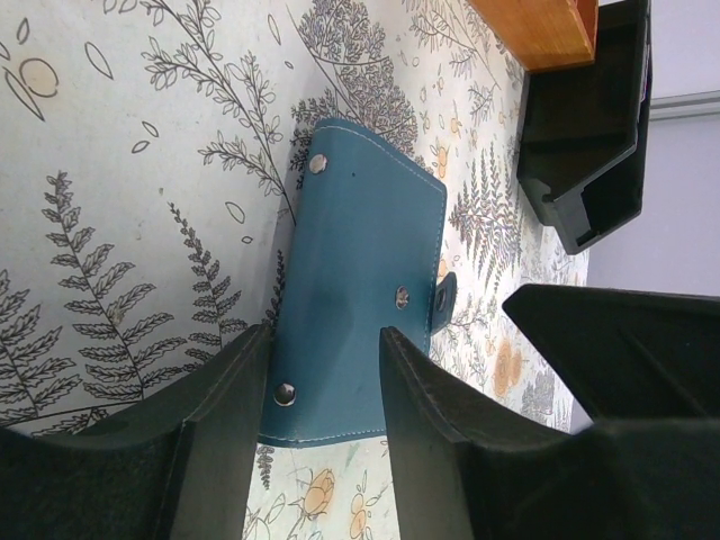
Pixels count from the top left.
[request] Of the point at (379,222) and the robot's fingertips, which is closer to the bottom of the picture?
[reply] The robot's fingertips.
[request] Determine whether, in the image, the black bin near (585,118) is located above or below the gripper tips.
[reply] Above.
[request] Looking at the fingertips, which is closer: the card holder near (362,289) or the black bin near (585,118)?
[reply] The card holder.
